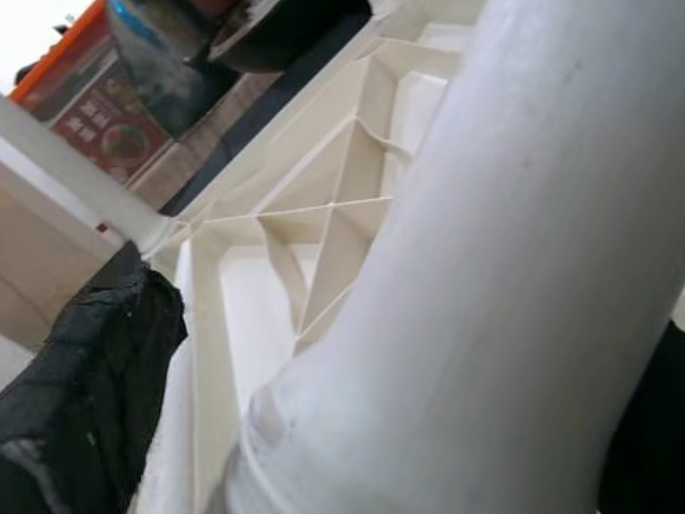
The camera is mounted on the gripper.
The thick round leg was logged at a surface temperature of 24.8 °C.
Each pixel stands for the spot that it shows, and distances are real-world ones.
How far is the spot at pixel (118,357) located from the spot at pixel (649,409)? No need to be exact. Use a full sentence.
The 3D distance between the spot at pixel (118,357) and the spot at pixel (649,409) comes to 0.07 metres.
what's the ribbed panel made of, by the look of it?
Moulded plastic
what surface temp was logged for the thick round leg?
24.8 °C
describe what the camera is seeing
A tilted close-up of the ribbed underside of a pale piece of furniture with a thick round leg in front, dark gripper fingers at the edges, and some packaged items in the background.
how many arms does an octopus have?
Eight arms
Straight-line distance, the spot at pixel (79,314) to the leg located at (526,246)? No need to be exact. Use a full sentence.
Measured point to point, the spot at pixel (79,314) and the leg located at (526,246) are 0.06 metres apart.
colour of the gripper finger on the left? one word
Black
